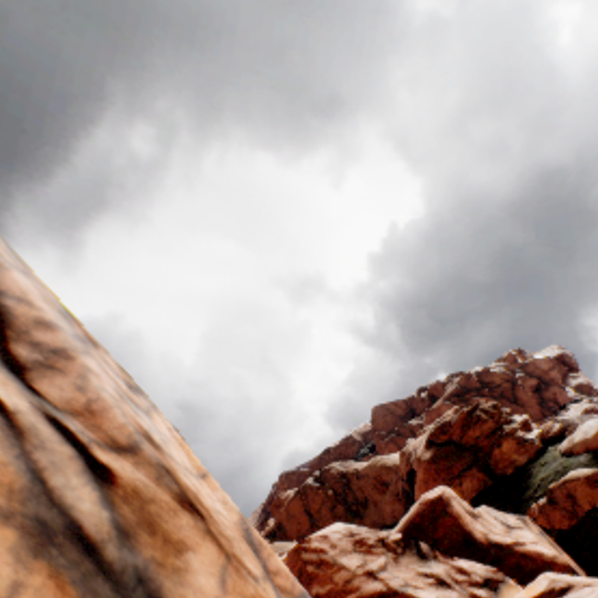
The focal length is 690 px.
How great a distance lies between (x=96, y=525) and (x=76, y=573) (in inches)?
27.5

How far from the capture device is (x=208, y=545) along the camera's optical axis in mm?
7746

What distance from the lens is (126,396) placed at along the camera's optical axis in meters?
9.41

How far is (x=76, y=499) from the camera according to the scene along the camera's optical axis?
6370 millimetres

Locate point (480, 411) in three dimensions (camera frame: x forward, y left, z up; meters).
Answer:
(62.20, -16.86, -10.62)

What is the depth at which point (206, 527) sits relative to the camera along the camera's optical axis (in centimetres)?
799

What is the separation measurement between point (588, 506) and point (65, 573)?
1764 inches

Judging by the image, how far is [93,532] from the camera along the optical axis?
623 centimetres

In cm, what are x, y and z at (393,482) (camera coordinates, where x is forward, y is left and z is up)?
(7450, -1070, -2078)

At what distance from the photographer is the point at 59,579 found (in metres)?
5.44

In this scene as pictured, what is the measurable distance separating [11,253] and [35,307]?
4.03ft

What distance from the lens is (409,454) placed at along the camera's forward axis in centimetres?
6910

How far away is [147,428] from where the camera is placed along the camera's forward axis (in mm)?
9121

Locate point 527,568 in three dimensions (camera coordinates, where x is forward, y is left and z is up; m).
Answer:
(23.36, -8.34, -9.84)

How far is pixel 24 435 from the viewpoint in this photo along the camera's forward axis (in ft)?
21.1
